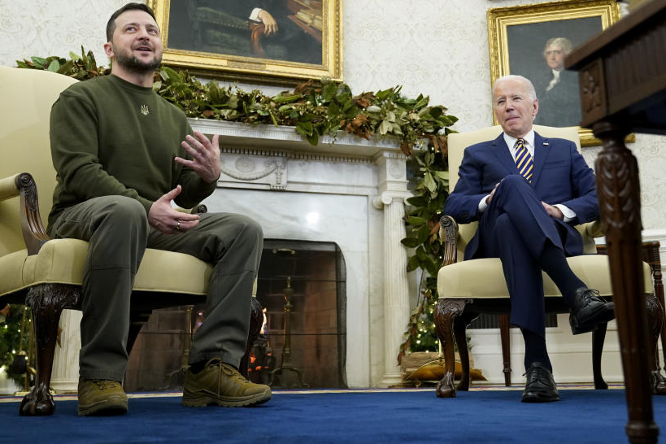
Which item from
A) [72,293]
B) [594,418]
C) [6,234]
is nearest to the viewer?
[594,418]

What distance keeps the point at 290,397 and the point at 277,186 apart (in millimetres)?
1836

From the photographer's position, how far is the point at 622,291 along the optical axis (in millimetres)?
912

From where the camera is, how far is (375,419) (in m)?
1.52

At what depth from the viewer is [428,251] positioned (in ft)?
13.2

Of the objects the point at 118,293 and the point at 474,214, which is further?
the point at 474,214

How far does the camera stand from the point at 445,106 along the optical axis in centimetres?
469

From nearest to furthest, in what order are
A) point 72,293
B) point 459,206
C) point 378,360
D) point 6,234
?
point 72,293 < point 6,234 < point 459,206 < point 378,360

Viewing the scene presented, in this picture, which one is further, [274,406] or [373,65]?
[373,65]

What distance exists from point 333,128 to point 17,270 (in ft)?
7.58

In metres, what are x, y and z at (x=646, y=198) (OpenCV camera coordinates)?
(2.08, -0.16, 4.44)

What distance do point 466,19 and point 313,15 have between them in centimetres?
114

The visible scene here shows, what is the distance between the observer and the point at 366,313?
13.5 ft

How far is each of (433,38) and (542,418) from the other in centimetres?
377

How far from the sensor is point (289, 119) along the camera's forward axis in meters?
3.88

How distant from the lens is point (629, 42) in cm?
91

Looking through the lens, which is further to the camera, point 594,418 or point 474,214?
point 474,214

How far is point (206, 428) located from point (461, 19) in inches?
164

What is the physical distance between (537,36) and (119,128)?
11.7 feet

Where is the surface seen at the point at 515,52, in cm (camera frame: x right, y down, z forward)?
(130, -120, 471)

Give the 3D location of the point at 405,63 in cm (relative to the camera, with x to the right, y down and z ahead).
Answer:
(52, -114, 473)

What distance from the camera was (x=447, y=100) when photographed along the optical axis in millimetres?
4682

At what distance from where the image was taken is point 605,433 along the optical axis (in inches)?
46.9
